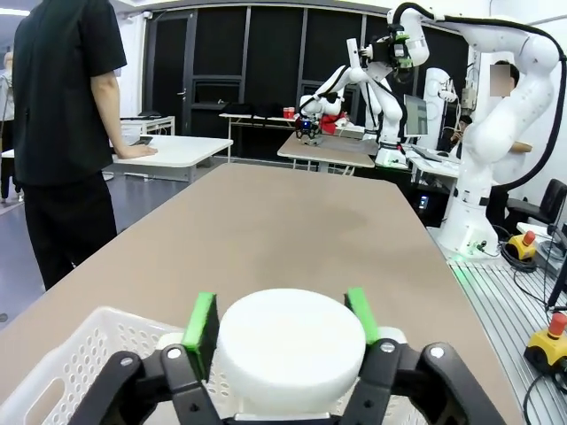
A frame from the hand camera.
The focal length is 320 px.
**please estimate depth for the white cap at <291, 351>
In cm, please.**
9cm.

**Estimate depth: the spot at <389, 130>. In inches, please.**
75in.

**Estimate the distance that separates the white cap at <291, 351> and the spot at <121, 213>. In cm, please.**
336cm.

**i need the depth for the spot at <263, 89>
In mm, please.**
4814mm.

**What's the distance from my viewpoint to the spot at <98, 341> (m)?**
0.23m.

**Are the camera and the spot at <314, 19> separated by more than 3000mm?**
Yes.

